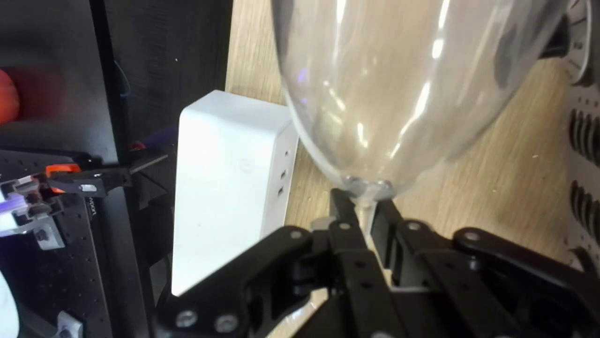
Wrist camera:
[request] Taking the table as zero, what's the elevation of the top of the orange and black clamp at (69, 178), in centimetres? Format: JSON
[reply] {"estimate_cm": 4.9}
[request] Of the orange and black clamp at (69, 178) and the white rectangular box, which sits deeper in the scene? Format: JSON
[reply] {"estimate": "orange and black clamp"}
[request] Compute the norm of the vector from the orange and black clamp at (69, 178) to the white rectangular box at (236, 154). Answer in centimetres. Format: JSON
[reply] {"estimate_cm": 17.1}
